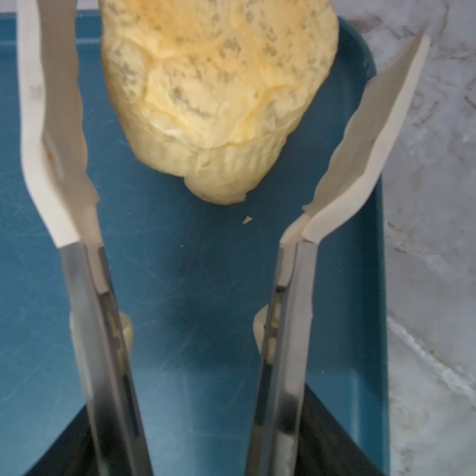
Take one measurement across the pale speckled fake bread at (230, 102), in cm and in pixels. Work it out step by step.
Actual size: about 6.7 cm
Edge pixels: (110, 102), (311, 102)
Apparent size = 311 - 110 = 201 px
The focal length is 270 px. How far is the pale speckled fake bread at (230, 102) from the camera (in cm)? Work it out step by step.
Depth = focal length * actual size / apparent size = 270 * 6.7 / 201 = 9.0 cm
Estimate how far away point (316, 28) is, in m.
0.088
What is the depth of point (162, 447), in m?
0.123
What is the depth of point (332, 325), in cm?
12.5
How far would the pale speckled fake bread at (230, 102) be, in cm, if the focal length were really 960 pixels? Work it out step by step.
Depth = focal length * actual size / apparent size = 960 * 6.7 / 201 = 32.0 cm
